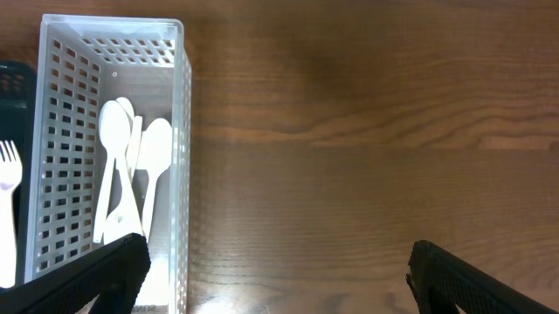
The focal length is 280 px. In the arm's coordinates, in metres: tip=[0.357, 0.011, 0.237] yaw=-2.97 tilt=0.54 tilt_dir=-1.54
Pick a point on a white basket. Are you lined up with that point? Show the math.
White basket: pixel (111, 58)
Where the gripper would land: (260, 206)
Error right in the picture ≈ -0.173 m
Error up in the picture ≈ 0.167 m
Picture right, in the arm's axes = (cos(yaw), sin(yaw)) = (cos(-2.97), sin(-2.97)) = (-0.985, -0.171)
Picture up, in the arm's axes = (-sin(yaw), cos(yaw)) = (0.171, -0.985)
Move = error right * picture right + error up * picture up = -0.173 * (-0.985, -0.171) + 0.167 * (0.171, -0.985) = (0.199, -0.135) m
Goal = tip + move = (0.357, 0.011) + (0.199, -0.135) = (0.556, -0.124) m
Distance to move = sqrt(0.199^2 + (-0.135)^2) = 0.240 m
Lined up (within 0.02 m)? 0.240 >= 0.02, so no
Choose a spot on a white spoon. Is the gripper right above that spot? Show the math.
White spoon: pixel (155, 147)
Where the gripper would land: (260, 206)
Error right in the picture ≈ -0.123 m
Error up in the picture ≈ 0.067 m
Picture right, in the arm's axes = (cos(yaw), sin(yaw)) = (cos(-2.97), sin(-2.97)) = (-0.985, -0.171)
Picture up, in the arm's axes = (-sin(yaw), cos(yaw)) = (0.171, -0.985)
Move = error right * picture right + error up * picture up = -0.123 * (-0.985, -0.171) + 0.067 * (0.171, -0.985) = (0.133, -0.045) m
Goal = tip + move = (0.357, 0.011) + (0.133, -0.045) = (0.490, -0.034) m
Distance to move = sqrt(0.133^2 + (-0.045)^2) = 0.140 m
Lined up (within 0.02 m)? 0.140 >= 0.02, so no
